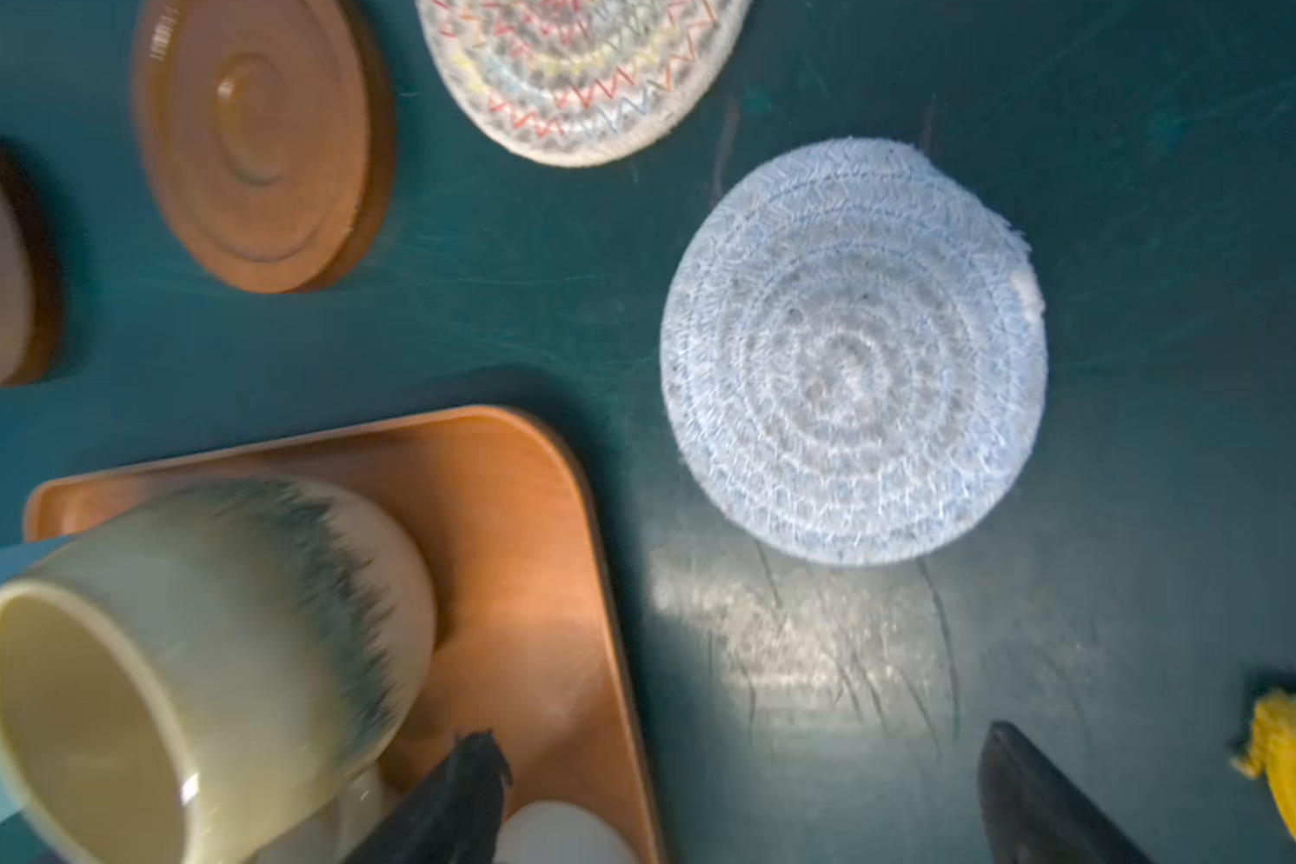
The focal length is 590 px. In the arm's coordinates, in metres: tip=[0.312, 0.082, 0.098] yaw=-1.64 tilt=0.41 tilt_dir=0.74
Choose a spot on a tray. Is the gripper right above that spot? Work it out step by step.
Tray: at (519, 505)
Spot straight below the gripper: (806, 557)
Offset right in the picture ~ -0.100 m
Offset up in the picture ~ 0.005 m
Picture right, in the arm's axes = (cos(yaw), sin(yaw)) = (cos(-1.64), sin(-1.64)) = (-0.069, -0.998)
Picture up, in the arm's axes = (-sin(yaw), cos(yaw)) = (0.998, -0.069)
Move = offset right * picture right + offset up * picture up = -0.100 * (-0.069, -0.998) + 0.005 * (0.998, -0.069) = (0.012, 0.099) m
Target = tip + move = (0.312, 0.082) + (0.012, 0.099) = (0.324, 0.181) m
Length of the move = sqrt(0.012**2 + 0.099**2) = 0.100 m
Lined up (within 0.02 m)? 0.100 >= 0.02, so no
